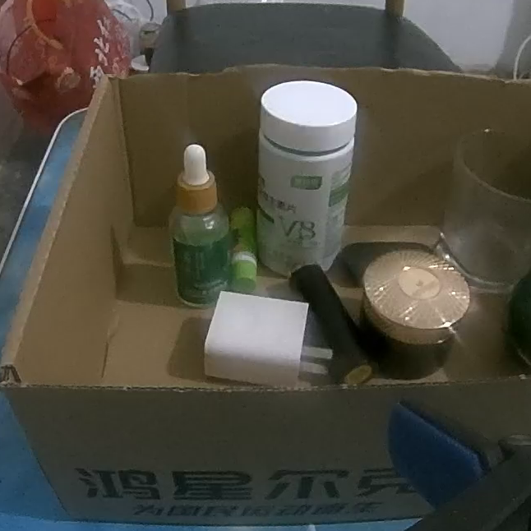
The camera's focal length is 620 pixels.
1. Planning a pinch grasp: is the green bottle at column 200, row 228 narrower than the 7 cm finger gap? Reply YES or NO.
YES
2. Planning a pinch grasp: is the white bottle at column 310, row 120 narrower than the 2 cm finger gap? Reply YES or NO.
NO
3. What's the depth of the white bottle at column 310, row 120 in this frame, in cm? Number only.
31.0
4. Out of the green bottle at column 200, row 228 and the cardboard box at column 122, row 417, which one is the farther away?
green bottle
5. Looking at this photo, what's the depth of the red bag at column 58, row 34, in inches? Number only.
42.3
